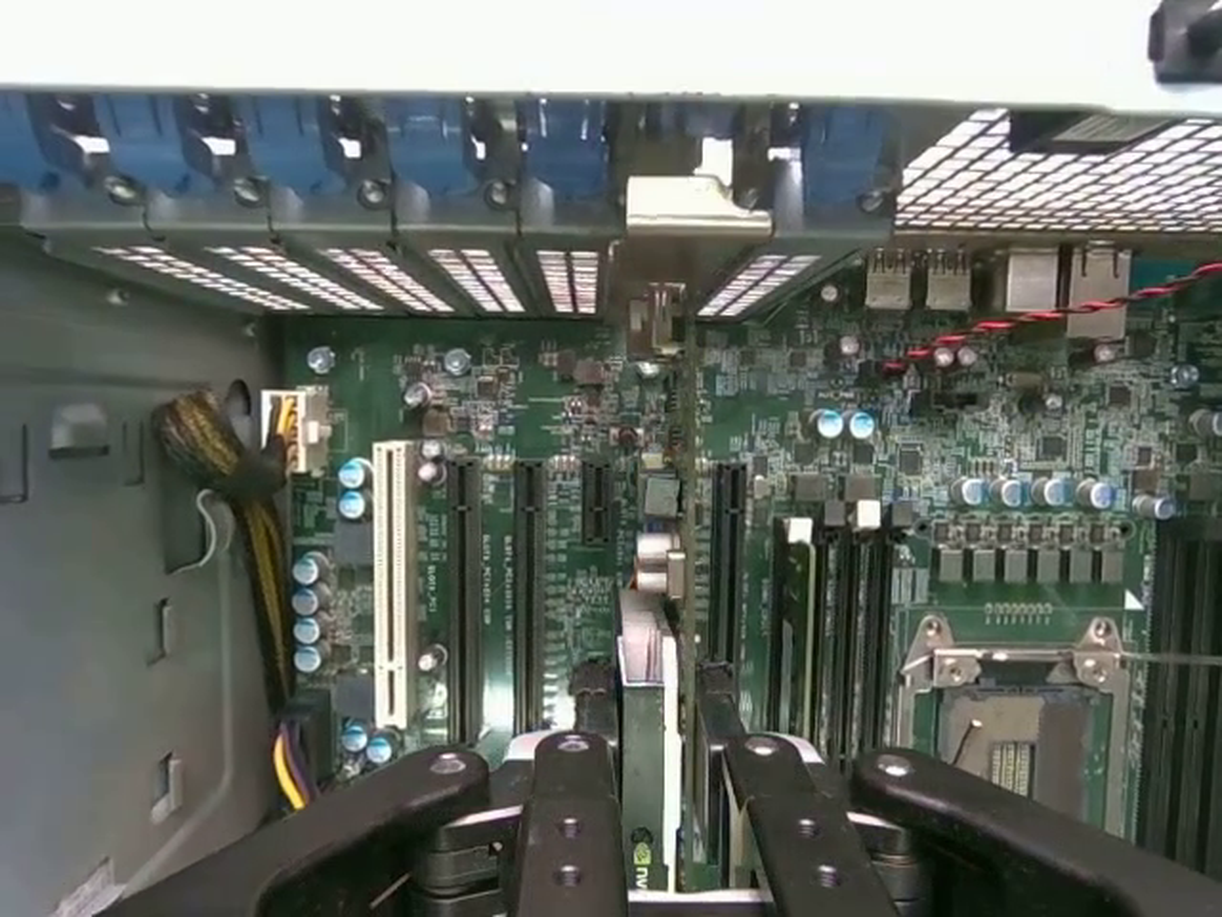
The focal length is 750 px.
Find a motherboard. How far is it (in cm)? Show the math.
Position in the image: (927, 511)
Edge pixels: (293, 498), (1156, 561)
Size in the image = √((1156 - 293)² + (561 - 498)²) = 865 px
Physical size ≈ 27.5 cm
Depth = focal length · physical size / size in the image = 750 · 27.5 / 865 = 23.8 cm
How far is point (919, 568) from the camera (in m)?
0.24
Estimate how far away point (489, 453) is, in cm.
23.3
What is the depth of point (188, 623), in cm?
18.8
